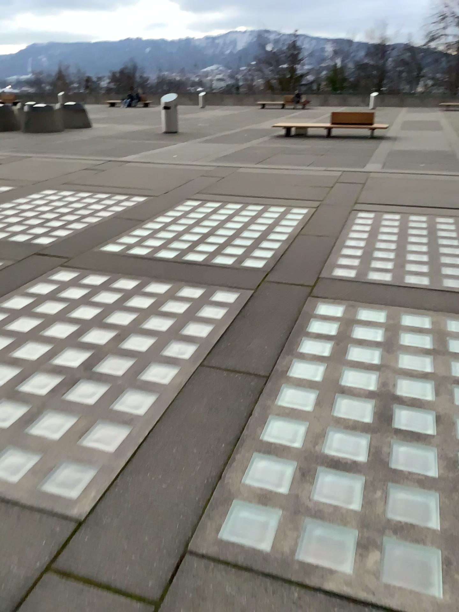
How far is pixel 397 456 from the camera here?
2.10 meters

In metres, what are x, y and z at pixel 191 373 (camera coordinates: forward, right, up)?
(2.70, -0.20, -0.39)

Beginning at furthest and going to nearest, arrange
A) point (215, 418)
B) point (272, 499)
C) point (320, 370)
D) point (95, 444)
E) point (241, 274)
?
point (241, 274), point (320, 370), point (215, 418), point (95, 444), point (272, 499)

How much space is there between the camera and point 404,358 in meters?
2.81

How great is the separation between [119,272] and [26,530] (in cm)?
253

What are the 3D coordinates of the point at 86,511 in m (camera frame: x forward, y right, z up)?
(1.85, -0.52, -0.77)

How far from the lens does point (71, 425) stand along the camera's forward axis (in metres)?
2.31

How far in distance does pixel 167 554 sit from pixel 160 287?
2329 millimetres

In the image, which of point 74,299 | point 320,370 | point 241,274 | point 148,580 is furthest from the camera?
point 241,274

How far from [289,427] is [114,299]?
180 centimetres

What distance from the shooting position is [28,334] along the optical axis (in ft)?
10.3

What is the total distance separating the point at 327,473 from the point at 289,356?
3.04 feet

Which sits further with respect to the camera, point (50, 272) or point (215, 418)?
point (50, 272)

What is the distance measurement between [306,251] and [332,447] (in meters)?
2.57

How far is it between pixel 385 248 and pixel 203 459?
10.0 ft

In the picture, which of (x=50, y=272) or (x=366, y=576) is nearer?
(x=366, y=576)

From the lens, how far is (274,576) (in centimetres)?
159

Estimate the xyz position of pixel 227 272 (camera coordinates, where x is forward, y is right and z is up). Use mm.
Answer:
(4055, -11, 213)

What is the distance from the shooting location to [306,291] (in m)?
3.71

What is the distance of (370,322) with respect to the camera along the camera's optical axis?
325 centimetres

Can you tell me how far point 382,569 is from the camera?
1631mm

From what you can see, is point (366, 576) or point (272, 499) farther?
point (272, 499)

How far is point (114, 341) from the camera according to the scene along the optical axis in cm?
302
